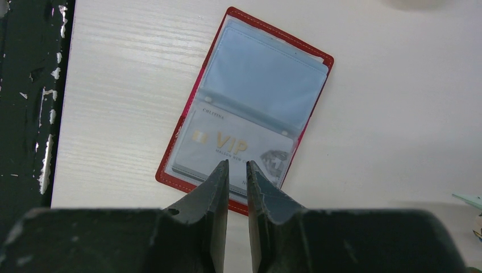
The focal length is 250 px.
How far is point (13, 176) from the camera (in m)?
0.19
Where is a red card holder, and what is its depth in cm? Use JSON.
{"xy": [165, 177], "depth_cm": 20.1}
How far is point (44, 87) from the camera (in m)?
0.19
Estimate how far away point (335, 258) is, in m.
0.03
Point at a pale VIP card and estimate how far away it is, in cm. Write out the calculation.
Position in the image: (220, 136)
Endpoints: (180, 133), (283, 174)
Size in the image = sqrt((283 - 180)^2 + (174 - 133)^2) = 111 px
Actual size ≈ 9.2 cm
Depth = focal length * actual size / size in the image = 250 * 9.2 / 111 = 20.7 cm
